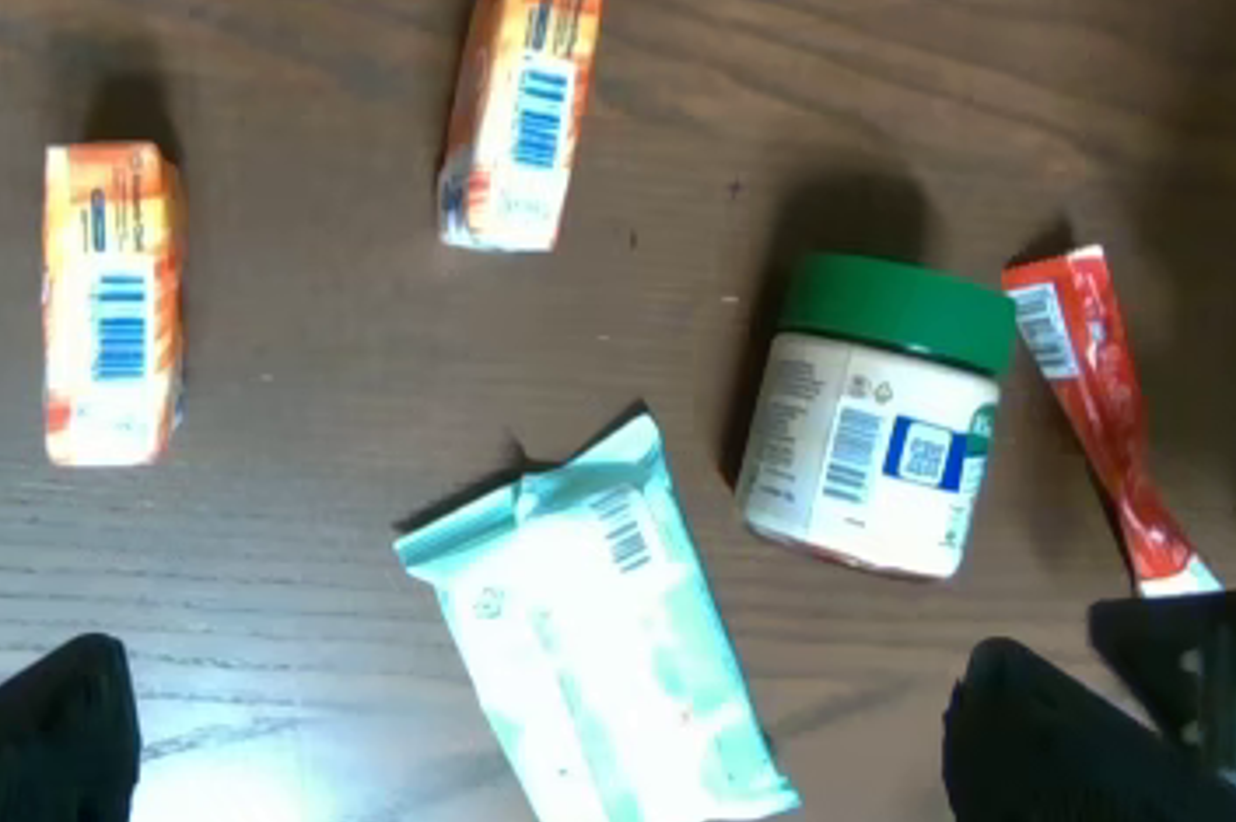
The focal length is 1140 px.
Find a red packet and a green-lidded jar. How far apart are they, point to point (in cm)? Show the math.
Red packet: at (1059, 285), depth ≈ 38.0 cm
Green-lidded jar: at (894, 334), depth ≈ 31.0 cm
Offset in the image plane ≈ 7.9 cm
Depth offset = 38.0 - 31.0 = 7.0 cm
Distance = √(offset in the image plane² + depth offset²) = √(7.9² + 7.0²) = 10.6 cm
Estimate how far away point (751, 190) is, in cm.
36.4
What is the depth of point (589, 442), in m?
0.351
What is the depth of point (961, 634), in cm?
39.4
